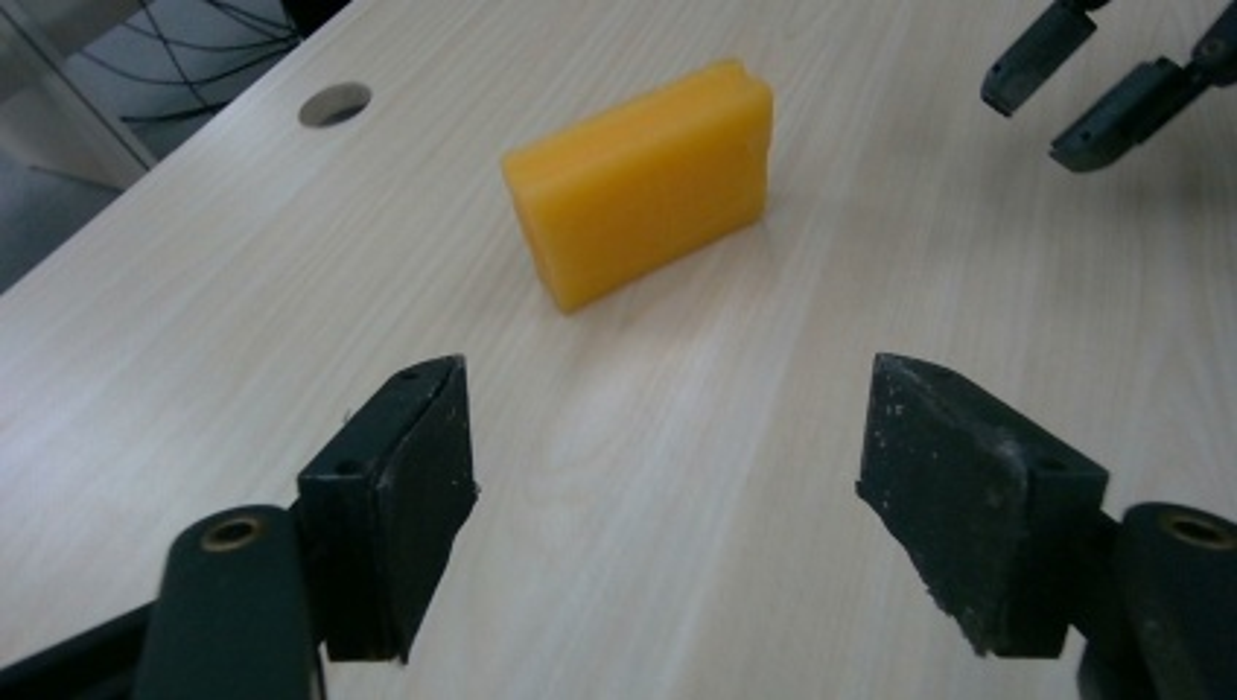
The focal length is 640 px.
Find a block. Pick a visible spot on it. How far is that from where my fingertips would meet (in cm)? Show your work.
Where the fingertips would meet: at (672, 392), depth ≈ 11.4 cm
Block: at (643, 182), depth ≈ 24.4 cm
Ahead = object depth - fingertip depth = 24.4 - 11.4 = 13.0 cm
Right of the fingertips ≈ 0.0 cm
Down from the fingertips ≈ -7.2 cm
Distance = sqrt(ahead^2 + right^2 + down^2) = sqrt(13.0^2 + 0.0^2 + (-7.2)^2) = 14.9 cm
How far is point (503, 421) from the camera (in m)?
0.256
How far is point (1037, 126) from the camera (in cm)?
32.1
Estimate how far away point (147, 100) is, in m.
1.411
